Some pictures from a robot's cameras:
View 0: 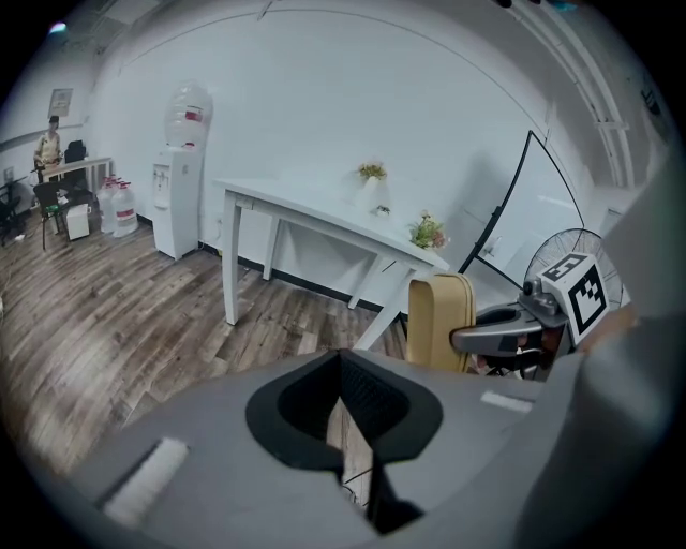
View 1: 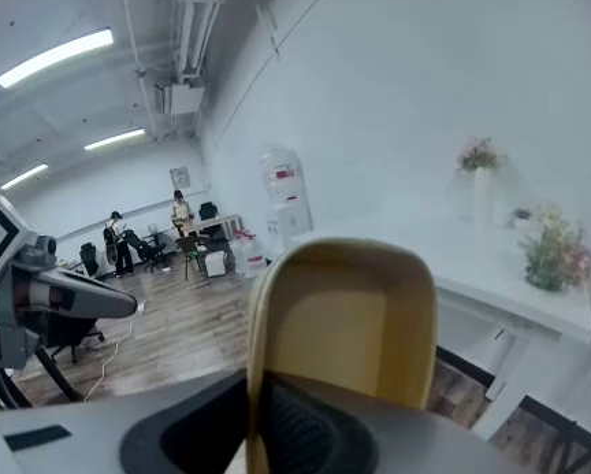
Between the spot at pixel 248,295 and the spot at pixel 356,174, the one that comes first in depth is the spot at pixel 356,174.
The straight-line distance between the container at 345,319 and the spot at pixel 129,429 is 134 mm.
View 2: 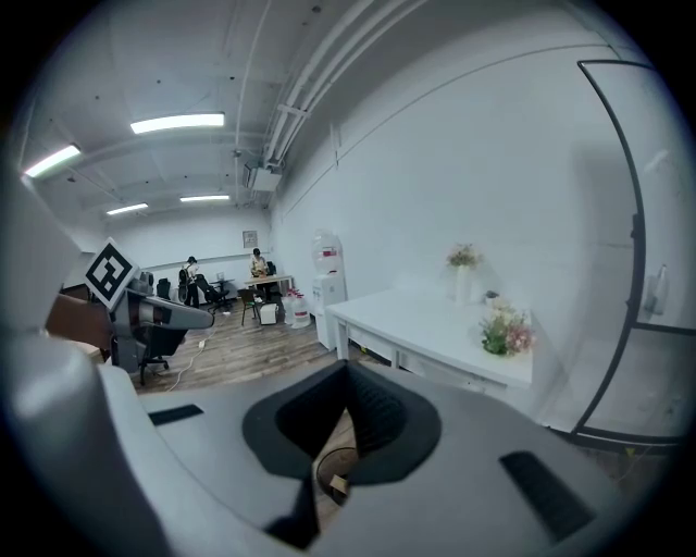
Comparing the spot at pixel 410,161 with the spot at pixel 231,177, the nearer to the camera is the spot at pixel 410,161.
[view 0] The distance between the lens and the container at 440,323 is 171 mm.
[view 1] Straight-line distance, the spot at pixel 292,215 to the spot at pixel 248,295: 979 mm.
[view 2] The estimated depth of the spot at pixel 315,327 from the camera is 2419 mm.
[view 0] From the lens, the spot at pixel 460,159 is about 792 mm away.
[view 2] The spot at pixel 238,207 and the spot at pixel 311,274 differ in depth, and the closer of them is the spot at pixel 311,274.
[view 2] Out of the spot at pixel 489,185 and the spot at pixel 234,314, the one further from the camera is the spot at pixel 234,314.
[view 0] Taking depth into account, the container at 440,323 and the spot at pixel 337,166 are 1023 mm apart.
